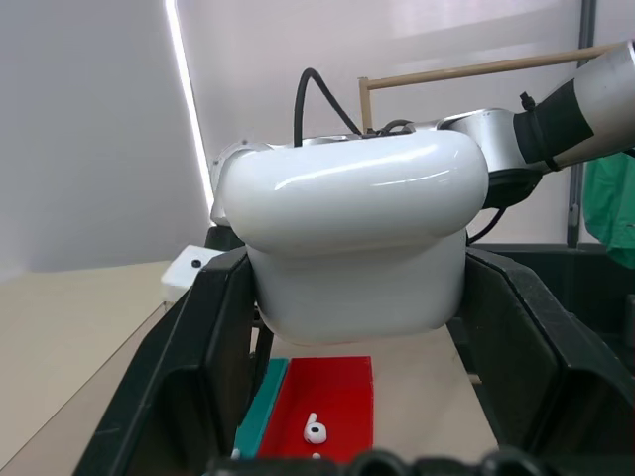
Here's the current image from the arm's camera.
- So how far away from us is the spot at (364, 213) in this picture? I need it in centimetres. Just the number.
= 7.4
- How far into the scene is the spot at (367, 259), counting from the camera? I need it in centimetres. Just the number.
= 8.5
- Looking at this photo, would you say the spot at (215, 341) is nearer to the camera than the spot at (266, 319)?
= Yes.
- Depth estimate for the spot at (387, 228), please. I need it in centimetres. Just the number.
= 7.5
- How far does the spot at (510, 289) lie from the point of view of this shot? I need it in centimetres. Just the number.
= 7.5
- What's the spatial distance between the spot at (215, 341) and the spot at (266, 319)? I need it in centimetres. Just the number.
= 3.1
- Estimate how far the spot at (364, 213) lies from the spot at (298, 218) in the physical scene. I need it in centimetres. Just the number.
= 1.3
- Would you say the spot at (298, 218) sits under 3 cm away from the camera?
= No.
